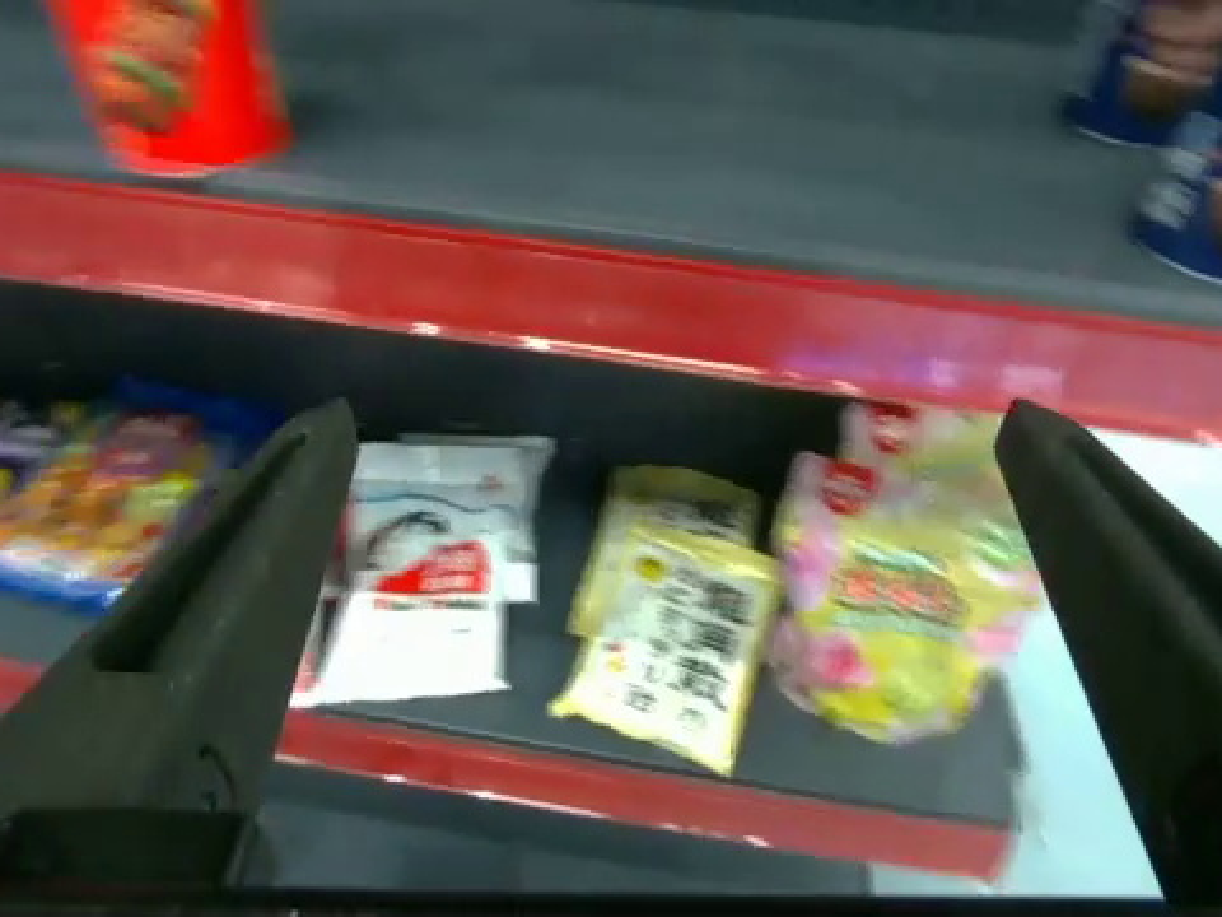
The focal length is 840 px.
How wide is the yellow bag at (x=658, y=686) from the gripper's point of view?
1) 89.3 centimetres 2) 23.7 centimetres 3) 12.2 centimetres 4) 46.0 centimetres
3
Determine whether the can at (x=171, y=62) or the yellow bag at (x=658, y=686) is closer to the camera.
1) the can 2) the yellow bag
1
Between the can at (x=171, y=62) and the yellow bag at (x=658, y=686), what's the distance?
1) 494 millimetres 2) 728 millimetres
1
